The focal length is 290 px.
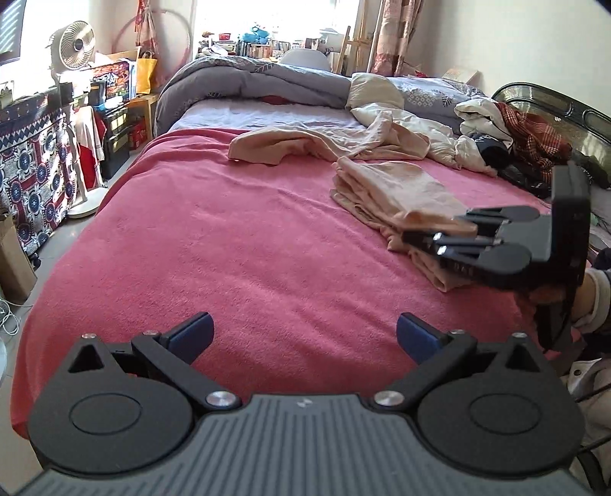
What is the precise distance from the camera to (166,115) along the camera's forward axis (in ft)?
3.011

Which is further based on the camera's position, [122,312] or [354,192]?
[354,192]

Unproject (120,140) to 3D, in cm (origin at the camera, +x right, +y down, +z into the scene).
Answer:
(-124.9, -71.9, 150.8)

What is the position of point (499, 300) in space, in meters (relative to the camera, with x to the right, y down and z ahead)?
(0.210, 0.057, 0.258)

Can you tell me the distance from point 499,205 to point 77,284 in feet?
2.474

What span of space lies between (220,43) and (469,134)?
100.58 inches

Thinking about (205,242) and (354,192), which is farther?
(354,192)

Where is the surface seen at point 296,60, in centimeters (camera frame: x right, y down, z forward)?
(-7.5, -126.5, 162.0)

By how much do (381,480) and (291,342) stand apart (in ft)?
0.509

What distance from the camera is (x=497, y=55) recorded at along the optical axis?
55.04 inches

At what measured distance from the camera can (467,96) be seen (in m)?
1.288

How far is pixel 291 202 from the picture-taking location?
356 millimetres

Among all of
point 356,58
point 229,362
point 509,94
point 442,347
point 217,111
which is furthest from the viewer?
point 356,58

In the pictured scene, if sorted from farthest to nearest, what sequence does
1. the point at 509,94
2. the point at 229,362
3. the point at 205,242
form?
the point at 509,94 → the point at 205,242 → the point at 229,362

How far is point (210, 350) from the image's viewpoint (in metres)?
0.169

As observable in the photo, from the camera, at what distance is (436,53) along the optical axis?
80.07 inches

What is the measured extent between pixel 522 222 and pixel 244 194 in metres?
0.326

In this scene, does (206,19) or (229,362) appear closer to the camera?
(229,362)

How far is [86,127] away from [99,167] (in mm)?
271

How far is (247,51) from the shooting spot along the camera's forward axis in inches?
94.25

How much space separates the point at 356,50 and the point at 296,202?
97.95 inches

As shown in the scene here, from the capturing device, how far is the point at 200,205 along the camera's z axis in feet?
1.021

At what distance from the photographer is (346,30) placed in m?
1.997
